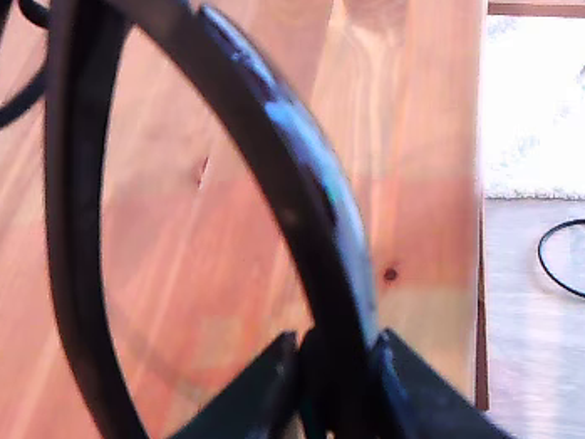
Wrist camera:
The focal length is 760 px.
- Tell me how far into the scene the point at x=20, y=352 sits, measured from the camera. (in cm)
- 33.5cm
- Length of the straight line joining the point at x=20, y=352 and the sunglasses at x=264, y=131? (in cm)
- 27.6cm
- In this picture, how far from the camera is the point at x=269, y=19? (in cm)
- 44.3cm
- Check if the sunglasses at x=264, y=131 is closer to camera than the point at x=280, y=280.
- yep
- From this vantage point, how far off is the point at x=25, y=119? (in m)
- 0.432m
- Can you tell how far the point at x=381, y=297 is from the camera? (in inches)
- 12.3in
